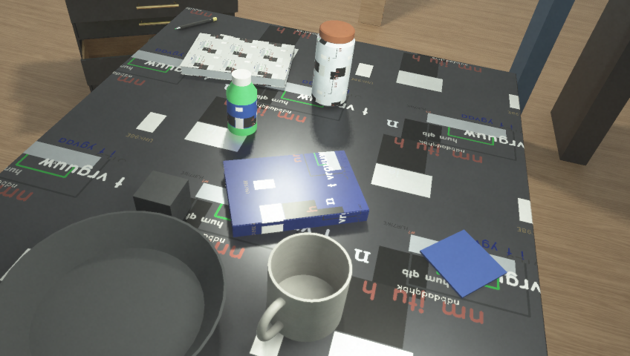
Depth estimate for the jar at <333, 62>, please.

That's 0.812 metres.

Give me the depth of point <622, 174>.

It's roughly 2.114 metres from the lens.

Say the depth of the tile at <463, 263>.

Somewhere near 0.638 metres.

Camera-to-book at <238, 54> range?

0.954 metres from the camera.

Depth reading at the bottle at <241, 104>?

I'd estimate 0.754 metres.

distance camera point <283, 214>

0.647 metres or so.

